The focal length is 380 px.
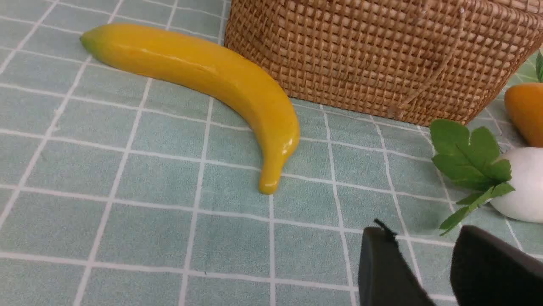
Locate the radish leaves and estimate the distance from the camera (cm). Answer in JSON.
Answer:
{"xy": [466, 157], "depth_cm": 28.9}

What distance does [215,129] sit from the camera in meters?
0.30

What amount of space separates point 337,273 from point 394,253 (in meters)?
0.15

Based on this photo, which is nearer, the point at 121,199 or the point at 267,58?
the point at 121,199

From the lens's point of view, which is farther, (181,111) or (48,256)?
(181,111)

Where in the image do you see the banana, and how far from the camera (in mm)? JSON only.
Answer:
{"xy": [203, 80], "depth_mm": 307}

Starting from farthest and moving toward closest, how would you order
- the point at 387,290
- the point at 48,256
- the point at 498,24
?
1. the point at 498,24
2. the point at 48,256
3. the point at 387,290

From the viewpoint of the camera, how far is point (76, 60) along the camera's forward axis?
0.31m

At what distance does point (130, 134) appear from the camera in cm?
27.0

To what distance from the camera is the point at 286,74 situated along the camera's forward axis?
0.32 metres

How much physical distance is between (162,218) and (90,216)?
39 millimetres

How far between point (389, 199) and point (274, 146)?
0.338 ft

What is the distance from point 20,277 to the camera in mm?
185

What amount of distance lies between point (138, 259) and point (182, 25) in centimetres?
26.1

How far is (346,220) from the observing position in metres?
0.27

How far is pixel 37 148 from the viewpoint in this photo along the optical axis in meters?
0.24

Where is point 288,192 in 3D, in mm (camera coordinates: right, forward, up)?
(10, 274, -25)

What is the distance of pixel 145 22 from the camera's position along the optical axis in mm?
372

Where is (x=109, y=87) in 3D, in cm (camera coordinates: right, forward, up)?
(-12.7, 29.6, 5.4)
